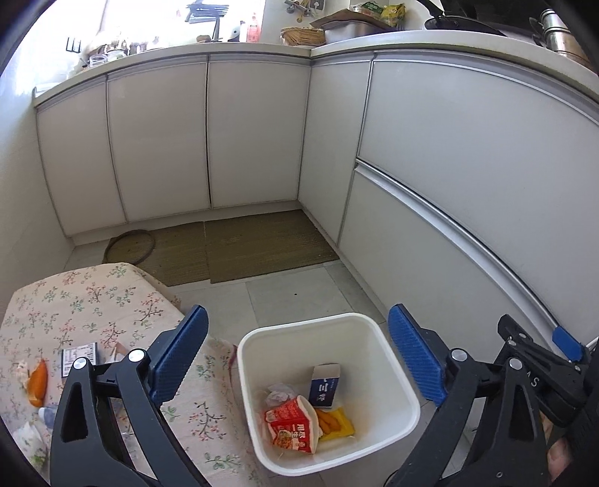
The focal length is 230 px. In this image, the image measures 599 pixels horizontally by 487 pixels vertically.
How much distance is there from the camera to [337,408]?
0.434 meters

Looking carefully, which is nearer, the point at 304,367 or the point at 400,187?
the point at 304,367

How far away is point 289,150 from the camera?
921 millimetres

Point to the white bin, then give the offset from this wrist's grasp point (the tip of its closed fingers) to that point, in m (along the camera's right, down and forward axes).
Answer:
(393, 360), offset (0.142, 0.139, 0.166)

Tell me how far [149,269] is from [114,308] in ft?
1.590

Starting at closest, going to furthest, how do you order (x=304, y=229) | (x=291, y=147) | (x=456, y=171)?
(x=456, y=171)
(x=291, y=147)
(x=304, y=229)

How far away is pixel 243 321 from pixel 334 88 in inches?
30.89

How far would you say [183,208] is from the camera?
2.932 ft

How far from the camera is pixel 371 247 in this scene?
62.5 cm

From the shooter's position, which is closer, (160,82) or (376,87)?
(376,87)

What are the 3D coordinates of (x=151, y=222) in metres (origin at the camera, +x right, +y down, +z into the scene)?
(-0.663, -0.101, 0.884)

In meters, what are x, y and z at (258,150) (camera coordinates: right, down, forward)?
(-0.164, -0.381, 0.875)

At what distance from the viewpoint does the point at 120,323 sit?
0.947ft

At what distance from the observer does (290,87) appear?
0.750m

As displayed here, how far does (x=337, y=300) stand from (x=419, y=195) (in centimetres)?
42.8

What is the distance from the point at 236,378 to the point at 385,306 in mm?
435

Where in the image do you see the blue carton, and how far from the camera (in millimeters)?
[324,386], 415 millimeters

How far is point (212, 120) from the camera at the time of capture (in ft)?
2.393

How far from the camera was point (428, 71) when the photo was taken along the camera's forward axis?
12.30 inches

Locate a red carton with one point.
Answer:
(290, 425)
